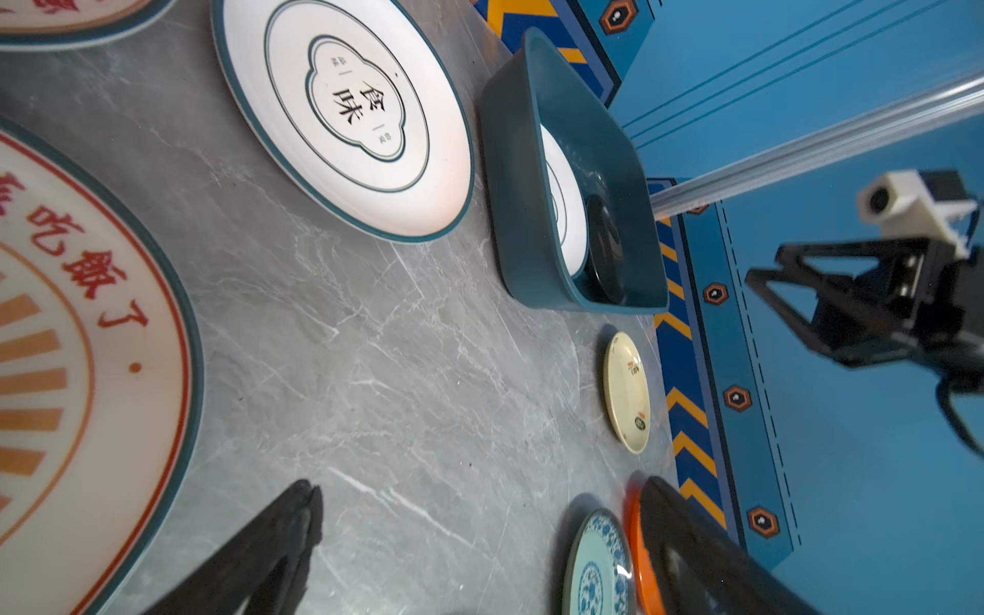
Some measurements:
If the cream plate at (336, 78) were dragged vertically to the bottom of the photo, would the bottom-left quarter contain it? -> Yes
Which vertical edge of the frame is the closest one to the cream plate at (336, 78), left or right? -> Left
